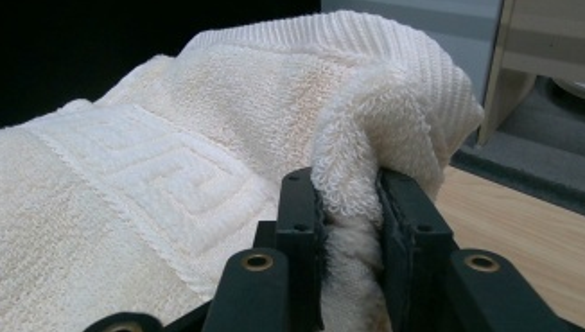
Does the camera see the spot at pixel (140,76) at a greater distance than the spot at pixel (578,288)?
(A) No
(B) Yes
A
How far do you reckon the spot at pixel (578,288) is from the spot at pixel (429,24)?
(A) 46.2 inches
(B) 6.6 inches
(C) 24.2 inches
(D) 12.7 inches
A
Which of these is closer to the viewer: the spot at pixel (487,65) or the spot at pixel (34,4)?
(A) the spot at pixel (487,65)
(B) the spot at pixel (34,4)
B
